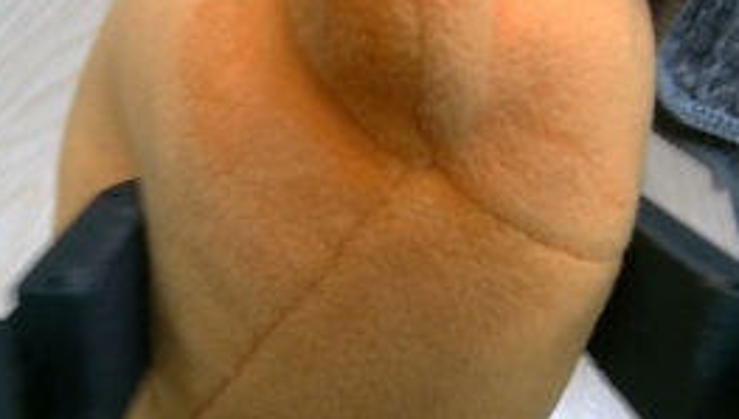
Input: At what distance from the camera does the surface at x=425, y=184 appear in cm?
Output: 6.4 centimeters
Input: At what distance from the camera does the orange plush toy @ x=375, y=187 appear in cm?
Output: 6.4 centimeters
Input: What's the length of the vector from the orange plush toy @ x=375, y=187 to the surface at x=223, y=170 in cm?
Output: 1.7 centimeters
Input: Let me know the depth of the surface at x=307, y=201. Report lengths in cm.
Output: 6.5 centimeters
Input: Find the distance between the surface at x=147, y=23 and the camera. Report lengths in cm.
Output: 7.0 centimeters
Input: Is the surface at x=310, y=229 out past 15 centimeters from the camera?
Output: no
